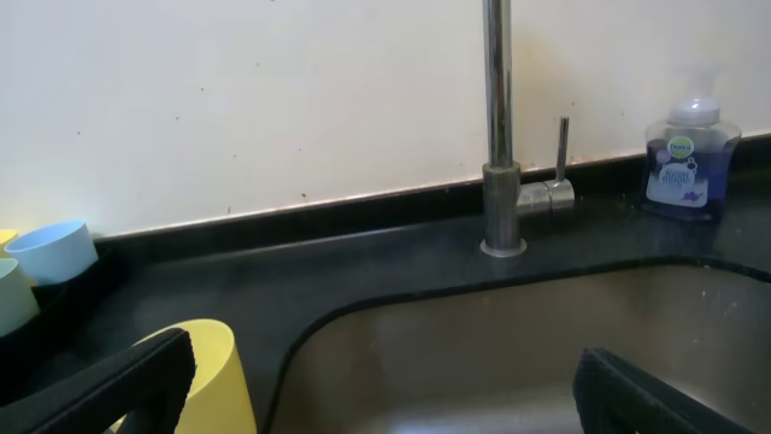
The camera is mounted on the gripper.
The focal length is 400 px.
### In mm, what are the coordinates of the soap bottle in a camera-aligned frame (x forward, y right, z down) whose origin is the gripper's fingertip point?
(297, 310, -117)

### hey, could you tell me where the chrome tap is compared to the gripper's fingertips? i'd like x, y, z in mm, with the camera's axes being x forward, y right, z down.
(295, 128, -56)

